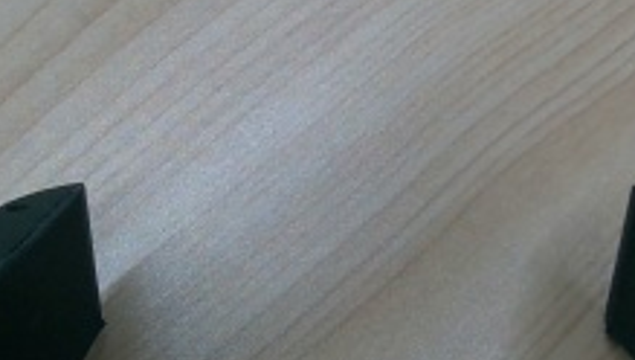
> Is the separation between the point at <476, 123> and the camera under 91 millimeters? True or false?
false
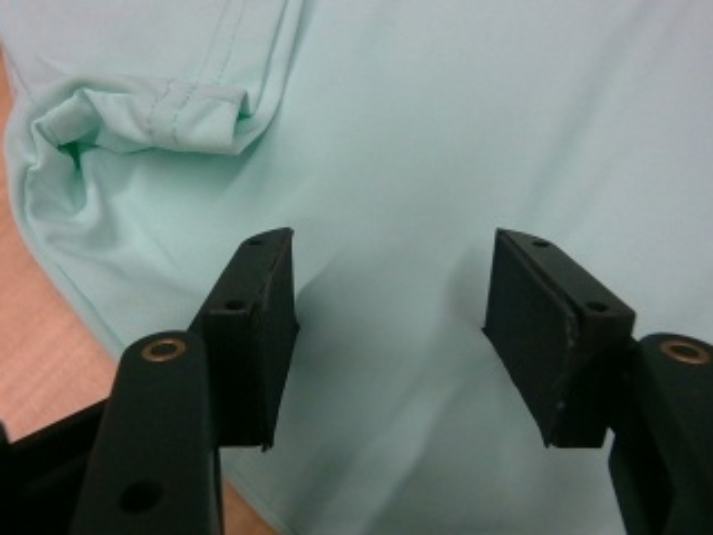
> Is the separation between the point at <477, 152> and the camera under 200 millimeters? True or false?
true
